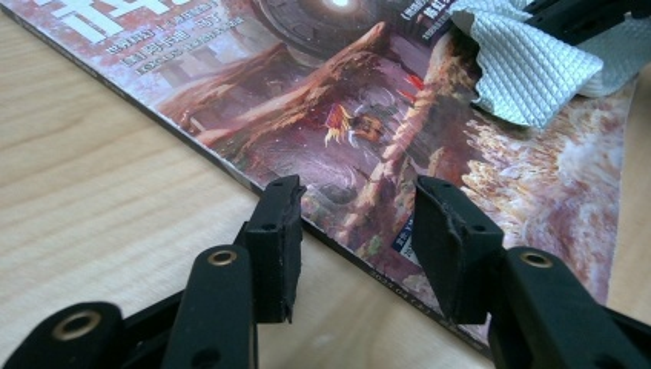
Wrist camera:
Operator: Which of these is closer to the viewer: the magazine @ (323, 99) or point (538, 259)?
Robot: point (538, 259)
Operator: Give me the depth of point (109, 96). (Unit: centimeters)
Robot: 13.3 centimeters
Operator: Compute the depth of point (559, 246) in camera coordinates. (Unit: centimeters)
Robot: 11.2 centimeters
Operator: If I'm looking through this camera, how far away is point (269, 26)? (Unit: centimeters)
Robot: 16.0 centimeters
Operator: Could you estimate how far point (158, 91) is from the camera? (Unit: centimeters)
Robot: 13.3 centimeters
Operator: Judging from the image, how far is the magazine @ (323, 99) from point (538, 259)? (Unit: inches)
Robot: 3.7 inches
